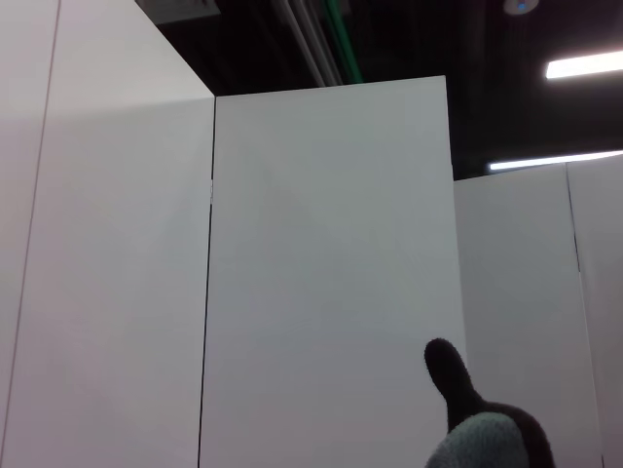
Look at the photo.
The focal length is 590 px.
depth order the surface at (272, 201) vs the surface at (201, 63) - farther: surface at (201, 63)
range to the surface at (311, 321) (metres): 0.87
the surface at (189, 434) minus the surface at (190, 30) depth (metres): -2.32
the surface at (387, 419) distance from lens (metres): 0.82
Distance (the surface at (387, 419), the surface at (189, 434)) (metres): 0.27
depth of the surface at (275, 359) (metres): 0.85
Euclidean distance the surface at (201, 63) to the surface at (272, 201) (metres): 2.64
